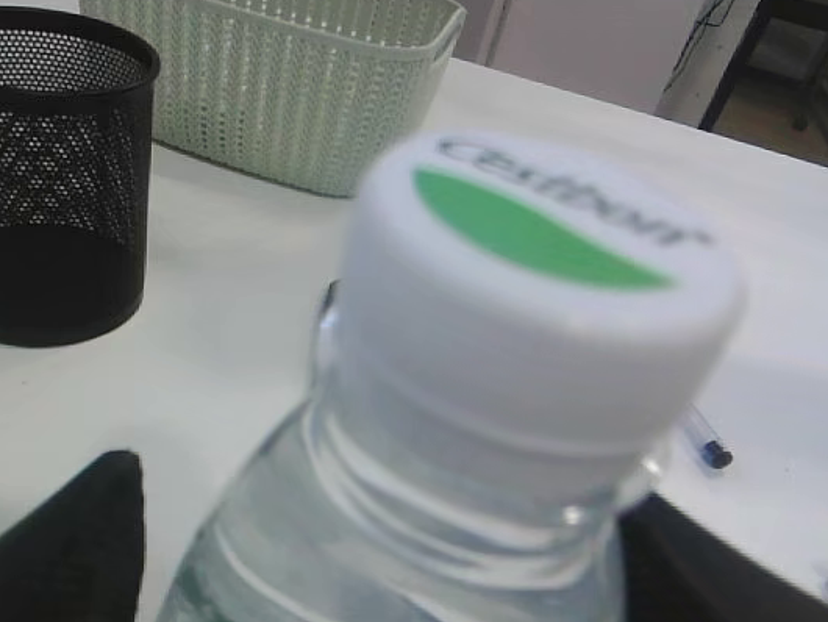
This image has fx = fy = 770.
Q: What's the approach-axis offset to the basket near (305, 61) from the fingertips?
A: 29.6 centimetres
Q: To point the jaws dead-on at the basket near (305, 61), how much should they move horizontally and vertically in the tool frame?
A: 1.9 centimetres to the left / 4.7 centimetres up
